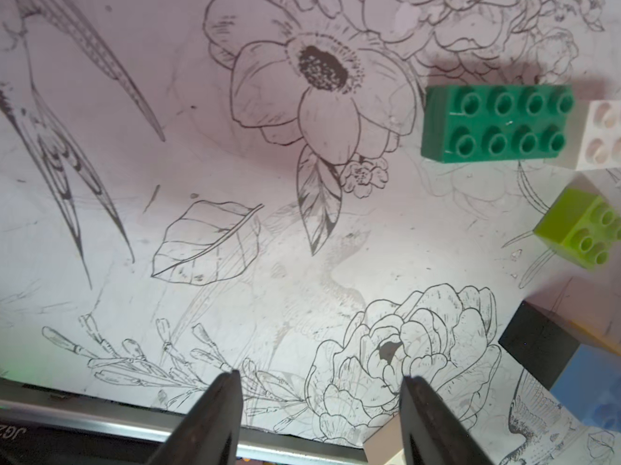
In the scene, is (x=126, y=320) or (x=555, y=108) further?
(x=126, y=320)

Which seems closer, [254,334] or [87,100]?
[87,100]

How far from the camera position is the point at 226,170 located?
143 mm

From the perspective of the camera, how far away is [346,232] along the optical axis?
164 mm

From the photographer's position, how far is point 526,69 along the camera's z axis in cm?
15.0

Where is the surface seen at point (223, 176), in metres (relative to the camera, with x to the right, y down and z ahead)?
(-0.039, -0.024, 0.144)

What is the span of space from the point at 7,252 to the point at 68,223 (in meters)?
0.027

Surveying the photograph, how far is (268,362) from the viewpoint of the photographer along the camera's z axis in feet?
0.601

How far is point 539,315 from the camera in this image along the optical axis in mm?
190

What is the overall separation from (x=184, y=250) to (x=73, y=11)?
0.096m

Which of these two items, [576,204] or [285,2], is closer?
[285,2]

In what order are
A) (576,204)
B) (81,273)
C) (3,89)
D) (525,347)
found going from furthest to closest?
1. (525,347)
2. (576,204)
3. (81,273)
4. (3,89)

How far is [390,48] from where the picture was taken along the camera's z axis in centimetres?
13.7

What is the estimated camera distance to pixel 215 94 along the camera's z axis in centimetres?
13.2

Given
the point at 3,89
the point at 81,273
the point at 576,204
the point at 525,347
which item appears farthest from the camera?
the point at 525,347

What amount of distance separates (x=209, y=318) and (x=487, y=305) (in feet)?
0.545

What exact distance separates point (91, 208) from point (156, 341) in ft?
0.225

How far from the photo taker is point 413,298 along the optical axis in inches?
7.31

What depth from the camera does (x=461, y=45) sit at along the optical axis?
0.463ft

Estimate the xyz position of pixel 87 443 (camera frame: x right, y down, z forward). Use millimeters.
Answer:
(-113, 101, 172)

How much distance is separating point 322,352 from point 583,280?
0.592 feet

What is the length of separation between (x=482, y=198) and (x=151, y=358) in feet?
0.634

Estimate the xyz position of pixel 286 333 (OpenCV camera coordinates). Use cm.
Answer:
(-1.3, 5.2, 17.8)
